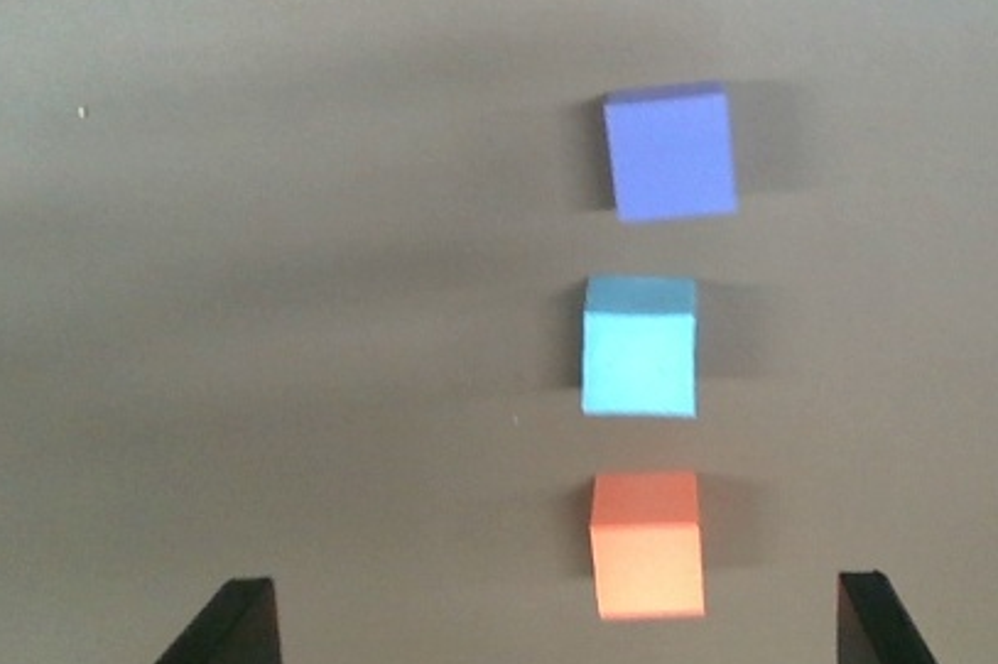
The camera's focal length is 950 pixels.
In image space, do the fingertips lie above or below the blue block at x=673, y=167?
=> below
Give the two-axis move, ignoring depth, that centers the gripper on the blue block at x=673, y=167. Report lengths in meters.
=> right 0.040 and up 0.061
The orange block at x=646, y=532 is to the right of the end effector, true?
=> yes
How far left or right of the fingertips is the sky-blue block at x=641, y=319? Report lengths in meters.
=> right 0.024
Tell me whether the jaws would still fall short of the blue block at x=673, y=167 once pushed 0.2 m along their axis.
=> yes
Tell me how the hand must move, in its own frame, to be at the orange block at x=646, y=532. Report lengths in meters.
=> right 0.028, down 0.150 and forward 0.366
